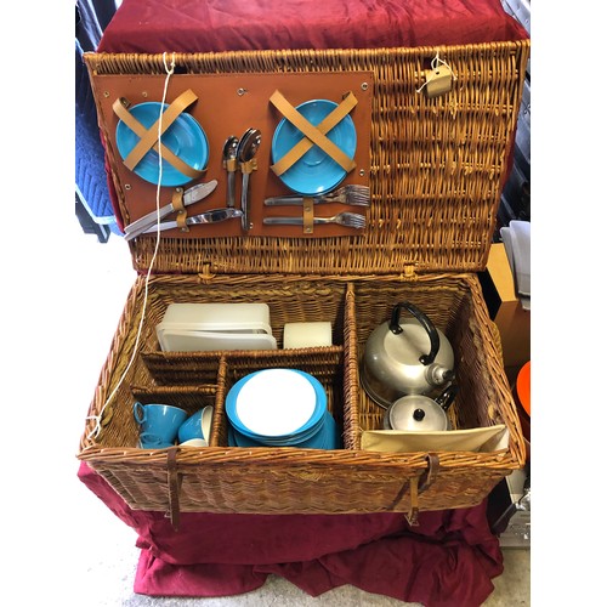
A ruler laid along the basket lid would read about 0.67 m.
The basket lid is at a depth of 1.33 m.
